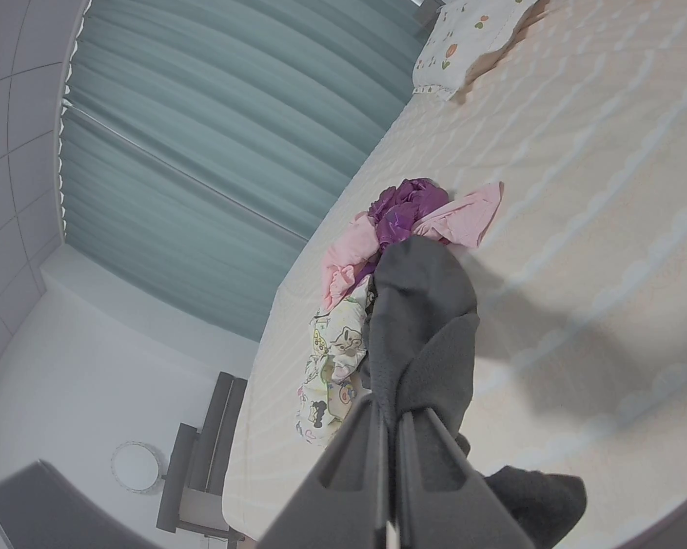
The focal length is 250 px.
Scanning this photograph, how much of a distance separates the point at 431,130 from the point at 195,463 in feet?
9.23

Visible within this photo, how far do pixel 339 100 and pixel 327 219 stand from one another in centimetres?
75.8

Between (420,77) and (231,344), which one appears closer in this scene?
(420,77)

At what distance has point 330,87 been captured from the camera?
128.6cm

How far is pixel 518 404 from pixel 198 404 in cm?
311.9

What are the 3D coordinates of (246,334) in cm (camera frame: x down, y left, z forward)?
(70.1, 114.0, 287.3)

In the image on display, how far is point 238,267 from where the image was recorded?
223.5 centimetres

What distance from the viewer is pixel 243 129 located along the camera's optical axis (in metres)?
1.47

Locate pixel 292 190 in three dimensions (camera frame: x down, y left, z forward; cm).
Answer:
(-58.8, 37.1, 173.2)

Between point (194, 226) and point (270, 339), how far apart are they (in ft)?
4.43

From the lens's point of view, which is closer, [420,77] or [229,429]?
[420,77]

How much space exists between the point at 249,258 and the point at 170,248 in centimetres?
78.9

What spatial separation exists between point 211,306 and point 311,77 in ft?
7.63

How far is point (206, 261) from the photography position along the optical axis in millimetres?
2199

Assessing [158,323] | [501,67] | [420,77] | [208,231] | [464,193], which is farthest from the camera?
[158,323]

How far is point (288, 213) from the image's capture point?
185.1 centimetres

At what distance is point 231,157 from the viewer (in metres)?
1.59

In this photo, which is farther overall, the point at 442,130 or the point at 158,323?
the point at 158,323

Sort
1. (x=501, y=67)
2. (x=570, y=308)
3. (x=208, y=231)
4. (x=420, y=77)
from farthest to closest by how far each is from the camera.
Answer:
(x=208, y=231) > (x=420, y=77) > (x=501, y=67) > (x=570, y=308)

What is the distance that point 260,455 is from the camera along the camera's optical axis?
0.67 m

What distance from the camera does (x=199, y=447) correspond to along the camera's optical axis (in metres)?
1.89

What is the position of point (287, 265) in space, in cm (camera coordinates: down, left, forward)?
(-7.4, 48.2, 218.8)

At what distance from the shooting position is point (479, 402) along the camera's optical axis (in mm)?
196
